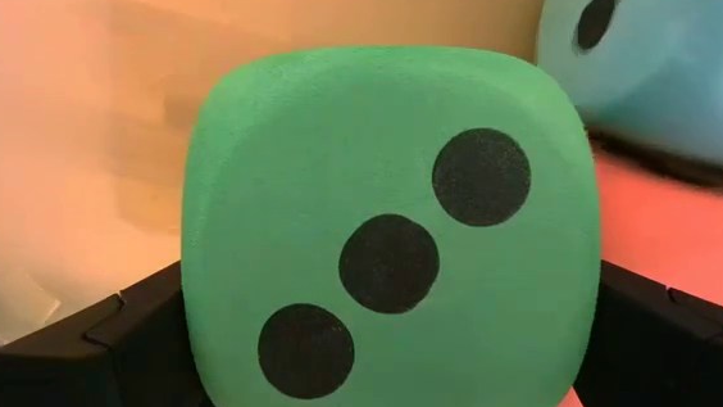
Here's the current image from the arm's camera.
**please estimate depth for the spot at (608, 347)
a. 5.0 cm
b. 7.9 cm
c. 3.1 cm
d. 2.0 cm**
b

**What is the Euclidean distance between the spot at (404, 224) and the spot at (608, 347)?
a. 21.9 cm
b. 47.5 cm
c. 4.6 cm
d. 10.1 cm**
c

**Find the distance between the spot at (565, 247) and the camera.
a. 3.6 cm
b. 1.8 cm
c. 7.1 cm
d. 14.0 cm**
c

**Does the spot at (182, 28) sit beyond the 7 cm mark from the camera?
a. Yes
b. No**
a

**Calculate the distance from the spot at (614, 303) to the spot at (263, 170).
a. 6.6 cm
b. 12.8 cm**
a

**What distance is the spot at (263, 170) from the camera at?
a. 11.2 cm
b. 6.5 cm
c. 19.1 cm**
b

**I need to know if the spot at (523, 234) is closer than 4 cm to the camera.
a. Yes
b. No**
b

